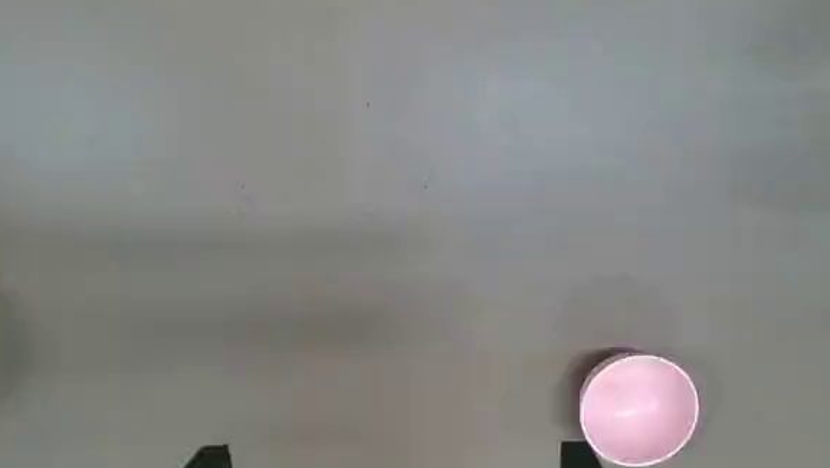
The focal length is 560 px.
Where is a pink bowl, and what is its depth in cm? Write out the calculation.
Pixel: (639, 408)
Opposite edges: (639, 354), (639, 465)
Size in the image = 465 − 354 = 111 px
Physical size ≈ 12.4 cm
Distance from the camera = focal length × physical size ÷ size in the image = 560 × 12.4 ÷ 111 = 62.6 cm
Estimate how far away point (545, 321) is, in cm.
60.5
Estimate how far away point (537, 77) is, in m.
0.564
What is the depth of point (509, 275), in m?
0.597
